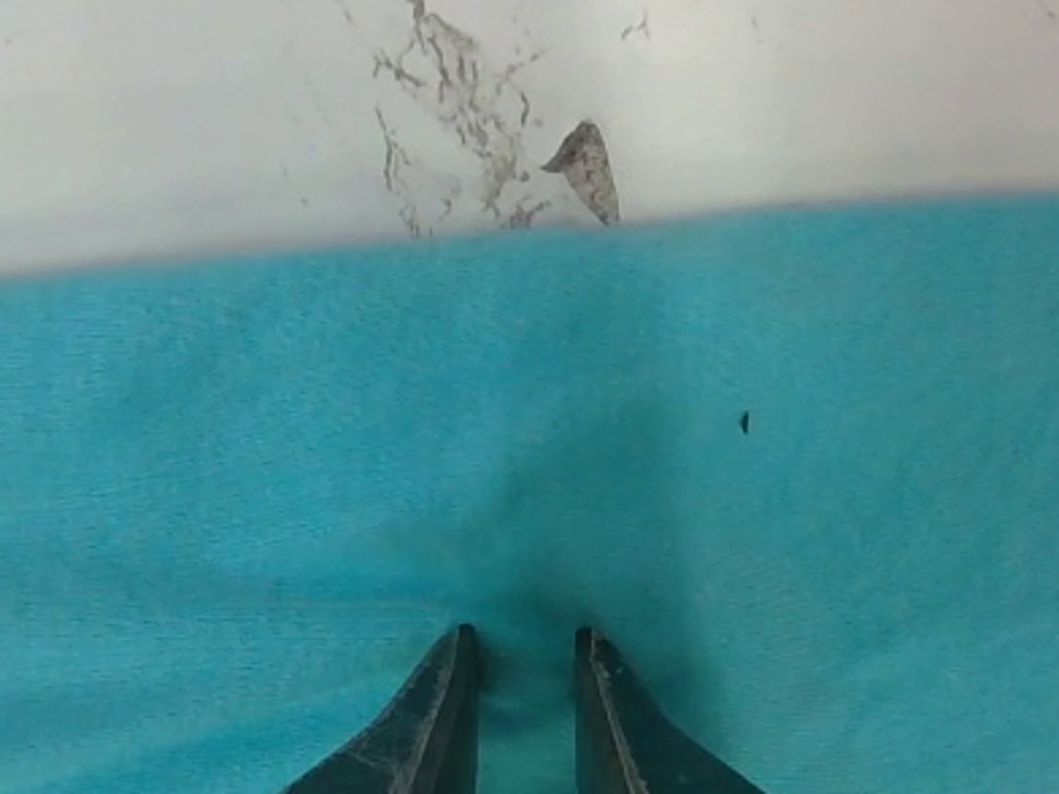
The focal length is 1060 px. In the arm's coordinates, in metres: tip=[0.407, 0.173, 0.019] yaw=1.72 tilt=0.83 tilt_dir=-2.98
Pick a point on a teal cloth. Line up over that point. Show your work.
Teal cloth: at (990, 514)
Going straight down, the gripper lands at: (525, 658)
Gap right in the picture ≈ 0.066 m
Gap up in the picture ≈ 0.020 m
Picture right, in the arm's axes = (cos(yaw), sin(yaw)) = (cos(1.72), sin(1.72)) = (-0.149, 0.989)
Picture up, in the arm's axes = (-sin(yaw), cos(yaw)) = (-0.989, -0.149)
Move = gap right × picture right + gap up × picture up = 0.066 × (-0.149, 0.989) + 0.020 × (-0.989, -0.149) = (-0.030, 0.062) m
Target = tip + move = (0.407, 0.173) + (-0.030, 0.062) = (0.377, 0.235) m
Distance to move = √((-0.030)² + 0.062²) = 0.069 m
Lined up to begin with (within 0.02 m)? 0.069 ≥ 0.02, so no
